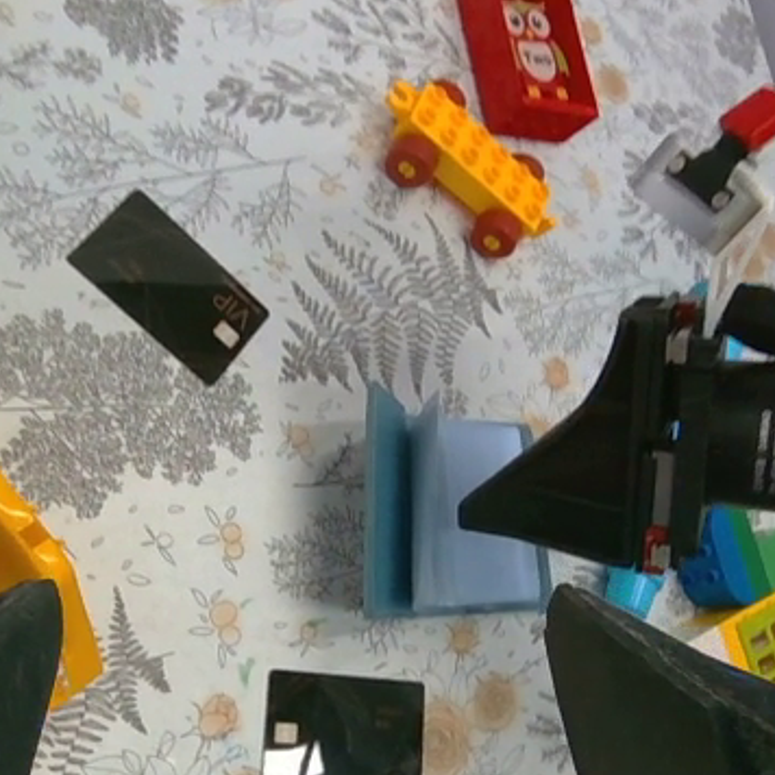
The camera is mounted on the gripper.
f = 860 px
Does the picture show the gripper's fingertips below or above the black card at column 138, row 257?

The gripper's fingertips appear below the black card at column 138, row 257 in the picture.

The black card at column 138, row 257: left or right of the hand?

Should be left.

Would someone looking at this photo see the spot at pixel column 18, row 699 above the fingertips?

No.

